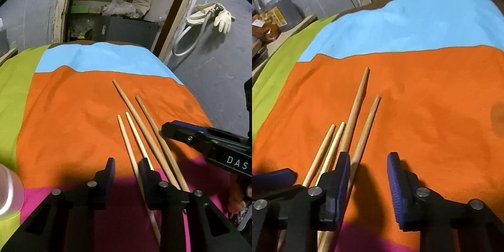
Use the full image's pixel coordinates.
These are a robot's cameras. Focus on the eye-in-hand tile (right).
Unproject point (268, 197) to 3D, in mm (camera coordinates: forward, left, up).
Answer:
(116, 84, -58)

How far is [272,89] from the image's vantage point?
0.277 meters

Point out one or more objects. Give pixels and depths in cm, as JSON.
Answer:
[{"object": "outermost dark chopstick", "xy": [366, 131], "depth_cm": 16.0}]

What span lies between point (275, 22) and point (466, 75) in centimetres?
76.5

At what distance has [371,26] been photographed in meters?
0.265

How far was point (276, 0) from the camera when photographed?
49.4 centimetres

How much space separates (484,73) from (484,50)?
0.112 feet

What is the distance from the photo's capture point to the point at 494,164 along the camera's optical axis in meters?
0.106

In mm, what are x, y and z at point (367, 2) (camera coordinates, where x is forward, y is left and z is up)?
(563, 33, 461)

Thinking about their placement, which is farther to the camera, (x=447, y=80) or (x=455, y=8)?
(x=455, y=8)

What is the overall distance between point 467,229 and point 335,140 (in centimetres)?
13.3

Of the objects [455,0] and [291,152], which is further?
[455,0]

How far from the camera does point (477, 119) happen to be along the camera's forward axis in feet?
0.424

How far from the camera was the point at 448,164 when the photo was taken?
0.120 meters

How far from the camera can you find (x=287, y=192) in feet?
0.414

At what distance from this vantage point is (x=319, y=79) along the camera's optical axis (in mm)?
234

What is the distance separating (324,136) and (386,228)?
110 millimetres

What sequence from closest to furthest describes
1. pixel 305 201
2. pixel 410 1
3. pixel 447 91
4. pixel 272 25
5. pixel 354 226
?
pixel 305 201 → pixel 354 226 → pixel 447 91 → pixel 410 1 → pixel 272 25
